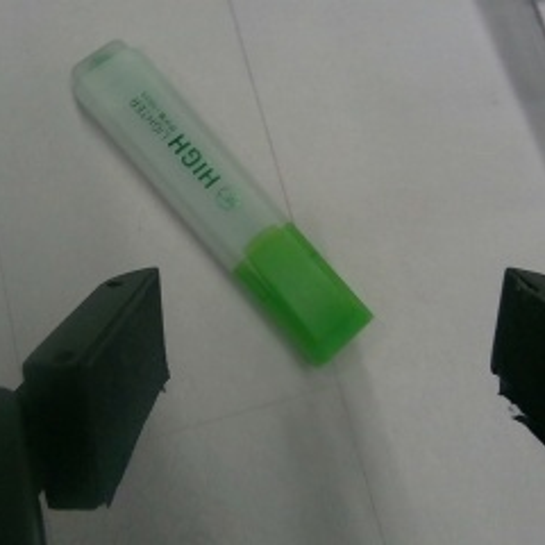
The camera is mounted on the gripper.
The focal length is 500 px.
### In the real world, how long is the green highlighter seen at (219, 198), in m? Answer in JSON.
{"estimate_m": 0.119}

### Could you tell me the width of the green highlighter seen at (219, 198), in m? Answer in JSON.
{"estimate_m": 0.024}

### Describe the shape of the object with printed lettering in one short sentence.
It is long, flat and roughly rectangular, with a rounded end opposite the cap.

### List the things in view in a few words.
green highlighter, dark gripper fingers, white surface

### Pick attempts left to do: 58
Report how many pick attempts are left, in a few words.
58 pick attempts

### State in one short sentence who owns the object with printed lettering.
I can't tell who owns it from the photo.

